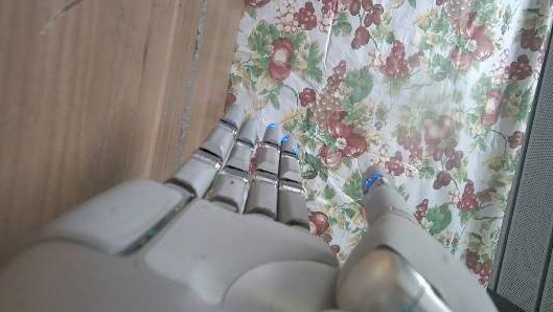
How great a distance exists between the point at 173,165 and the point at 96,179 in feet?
0.47

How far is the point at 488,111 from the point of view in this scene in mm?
606

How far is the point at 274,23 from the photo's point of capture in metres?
0.57

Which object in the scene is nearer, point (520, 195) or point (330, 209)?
point (330, 209)

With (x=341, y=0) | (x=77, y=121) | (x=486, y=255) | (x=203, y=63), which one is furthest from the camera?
(x=486, y=255)

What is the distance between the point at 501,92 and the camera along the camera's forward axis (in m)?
0.60

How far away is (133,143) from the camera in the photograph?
213mm

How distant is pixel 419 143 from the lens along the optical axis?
603mm

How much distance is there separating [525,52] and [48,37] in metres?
0.92

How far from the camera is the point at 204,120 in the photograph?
1.402 feet

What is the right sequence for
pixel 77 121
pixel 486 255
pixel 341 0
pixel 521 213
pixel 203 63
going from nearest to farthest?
pixel 77 121 < pixel 203 63 < pixel 341 0 < pixel 486 255 < pixel 521 213

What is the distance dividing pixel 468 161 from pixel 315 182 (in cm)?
44.1

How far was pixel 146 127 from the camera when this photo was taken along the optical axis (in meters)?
0.23

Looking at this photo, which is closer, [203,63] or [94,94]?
[94,94]

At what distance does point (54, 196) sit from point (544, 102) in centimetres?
169.2

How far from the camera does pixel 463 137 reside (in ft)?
1.99

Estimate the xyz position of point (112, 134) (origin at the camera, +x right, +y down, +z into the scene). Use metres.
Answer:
(-0.120, -0.014, 0.183)

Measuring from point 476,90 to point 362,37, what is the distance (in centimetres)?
34.4

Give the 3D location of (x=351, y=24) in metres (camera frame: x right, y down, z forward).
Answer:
(0.190, -0.302, 0.574)

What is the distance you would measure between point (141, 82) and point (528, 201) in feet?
5.46

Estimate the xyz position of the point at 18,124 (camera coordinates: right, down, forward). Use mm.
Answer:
(-115, -13, 115)

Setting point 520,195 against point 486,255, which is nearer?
point 486,255

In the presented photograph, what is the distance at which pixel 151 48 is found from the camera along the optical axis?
211mm
